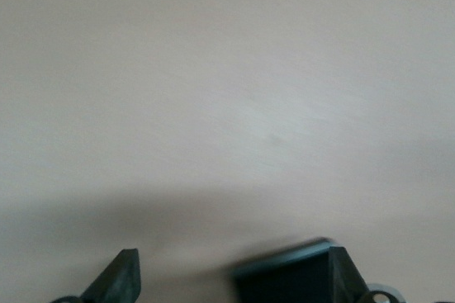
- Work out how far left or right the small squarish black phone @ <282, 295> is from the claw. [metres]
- The side offset from the fingertips to the small squarish black phone @ <282, 295> works out to 0.028 m right.
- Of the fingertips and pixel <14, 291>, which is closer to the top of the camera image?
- The fingertips are nearer the top of the camera image than pixel <14, 291>.
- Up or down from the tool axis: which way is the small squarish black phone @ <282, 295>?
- In gripper coordinates, the vertical direction toward the small squarish black phone @ <282, 295> is down.
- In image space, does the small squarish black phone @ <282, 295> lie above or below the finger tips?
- In the image, the small squarish black phone @ <282, 295> is below the finger tips.
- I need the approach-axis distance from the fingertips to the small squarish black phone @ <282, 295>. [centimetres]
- Ignoring sideways offset, the small squarish black phone @ <282, 295> is ahead of the fingertips along the gripper's pointing direction by 4.2 cm.
